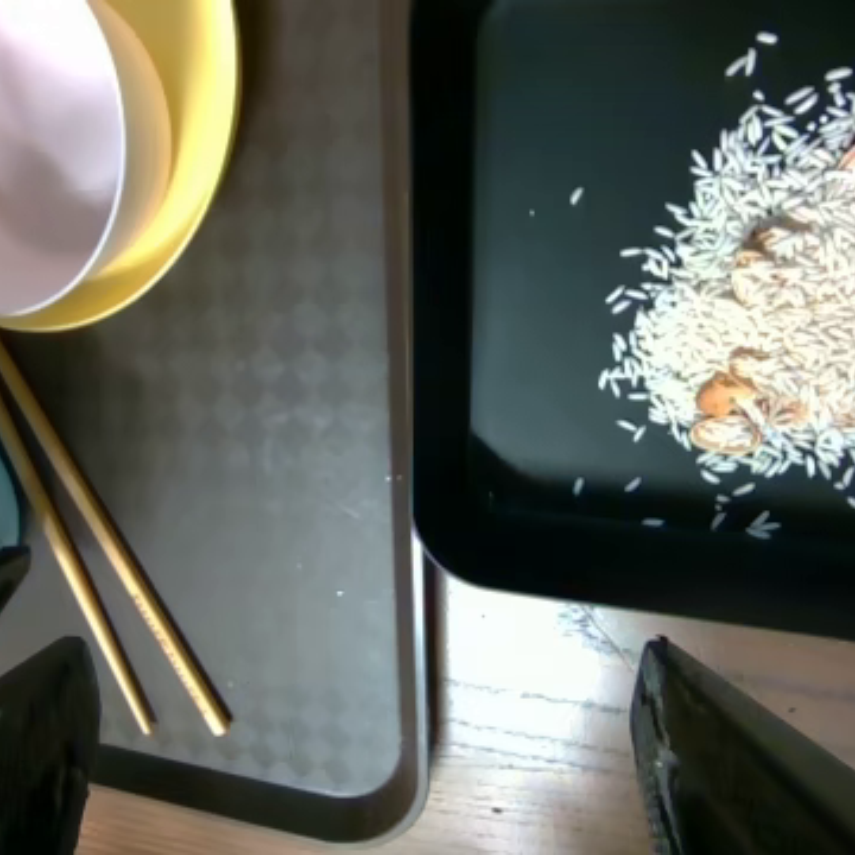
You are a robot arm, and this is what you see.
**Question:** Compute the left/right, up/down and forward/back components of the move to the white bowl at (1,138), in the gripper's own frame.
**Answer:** 5.4 in left, 1.9 in up, 9.4 in forward.

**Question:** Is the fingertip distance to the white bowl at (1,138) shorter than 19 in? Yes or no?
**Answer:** Yes.

